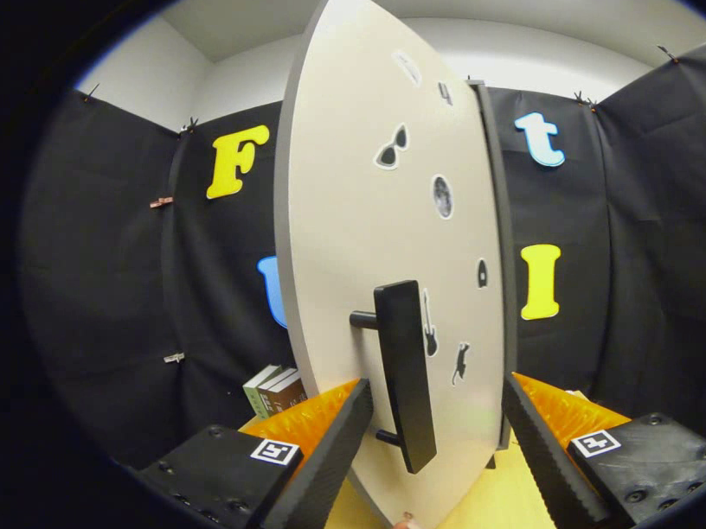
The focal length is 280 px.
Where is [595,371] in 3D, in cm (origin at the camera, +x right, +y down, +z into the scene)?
(103.2, 57.4, 83.0)

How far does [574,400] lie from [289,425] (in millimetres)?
124

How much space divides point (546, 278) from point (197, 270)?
1389 mm

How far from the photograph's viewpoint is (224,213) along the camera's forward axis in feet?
3.385

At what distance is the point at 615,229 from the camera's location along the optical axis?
30.31 inches

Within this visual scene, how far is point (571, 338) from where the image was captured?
0.862 m

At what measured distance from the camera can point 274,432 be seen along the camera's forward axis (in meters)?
0.094

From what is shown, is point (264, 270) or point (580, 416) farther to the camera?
point (264, 270)

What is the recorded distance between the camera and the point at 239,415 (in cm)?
108.2

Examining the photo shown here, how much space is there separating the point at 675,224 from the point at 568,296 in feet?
1.798

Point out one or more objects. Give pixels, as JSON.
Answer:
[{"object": "pale grey cabinet door", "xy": [382, 236]}]

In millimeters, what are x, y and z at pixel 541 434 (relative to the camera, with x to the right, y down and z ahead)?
(62, 73, 68)

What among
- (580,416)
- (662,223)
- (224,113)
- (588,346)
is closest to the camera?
(580,416)

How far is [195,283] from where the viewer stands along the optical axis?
1070mm

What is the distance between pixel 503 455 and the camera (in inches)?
18.80

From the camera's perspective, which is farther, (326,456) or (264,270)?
(264,270)

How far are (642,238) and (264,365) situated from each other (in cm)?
157.8

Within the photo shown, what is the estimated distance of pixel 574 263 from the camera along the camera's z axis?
2.781 feet
